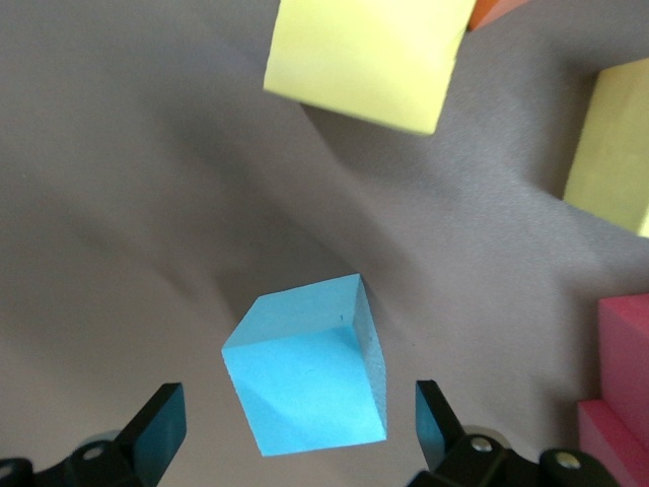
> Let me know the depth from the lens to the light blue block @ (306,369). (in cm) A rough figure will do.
16 centimetres
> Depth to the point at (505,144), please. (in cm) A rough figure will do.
18 centimetres
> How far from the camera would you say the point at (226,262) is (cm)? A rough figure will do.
22 centimetres
